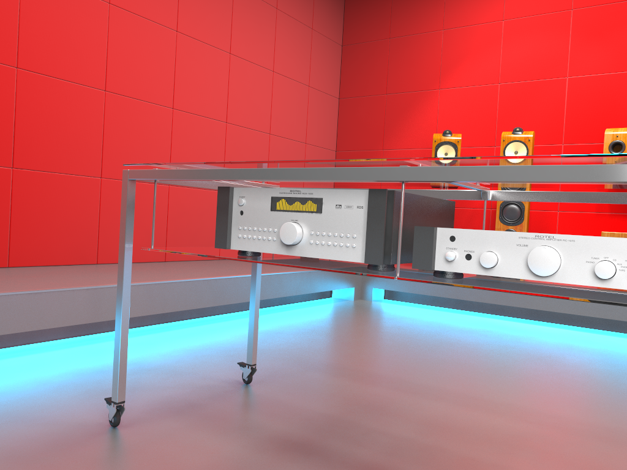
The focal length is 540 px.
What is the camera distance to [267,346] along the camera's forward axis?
242cm

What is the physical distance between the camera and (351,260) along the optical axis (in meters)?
1.06

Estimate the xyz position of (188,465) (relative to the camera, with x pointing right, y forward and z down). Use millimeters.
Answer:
(-285, 1234, 524)

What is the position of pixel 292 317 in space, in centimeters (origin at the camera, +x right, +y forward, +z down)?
(-12, 318, 49)

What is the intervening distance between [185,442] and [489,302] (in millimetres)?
2655

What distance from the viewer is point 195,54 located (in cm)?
366

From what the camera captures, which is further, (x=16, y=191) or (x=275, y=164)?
(x=16, y=191)

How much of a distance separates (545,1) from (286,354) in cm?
348

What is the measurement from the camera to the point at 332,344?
2.54 m

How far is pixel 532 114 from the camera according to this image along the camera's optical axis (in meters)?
4.18

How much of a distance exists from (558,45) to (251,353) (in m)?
3.55

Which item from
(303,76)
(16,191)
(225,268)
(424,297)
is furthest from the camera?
(303,76)

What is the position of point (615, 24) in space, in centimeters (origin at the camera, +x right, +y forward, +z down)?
(215, 387, -150)

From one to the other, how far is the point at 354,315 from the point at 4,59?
2.35 metres

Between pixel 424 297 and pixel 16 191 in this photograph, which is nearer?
pixel 16 191

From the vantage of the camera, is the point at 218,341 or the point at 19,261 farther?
the point at 19,261

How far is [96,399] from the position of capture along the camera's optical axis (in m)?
1.63

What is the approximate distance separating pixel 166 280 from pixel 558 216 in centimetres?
296

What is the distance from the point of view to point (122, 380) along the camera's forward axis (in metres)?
1.40

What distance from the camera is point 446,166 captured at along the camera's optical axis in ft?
2.97

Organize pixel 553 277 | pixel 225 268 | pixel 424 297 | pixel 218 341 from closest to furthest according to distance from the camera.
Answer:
pixel 553 277 → pixel 218 341 → pixel 225 268 → pixel 424 297

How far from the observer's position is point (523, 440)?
1.49m

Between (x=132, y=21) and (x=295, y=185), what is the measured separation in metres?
1.91
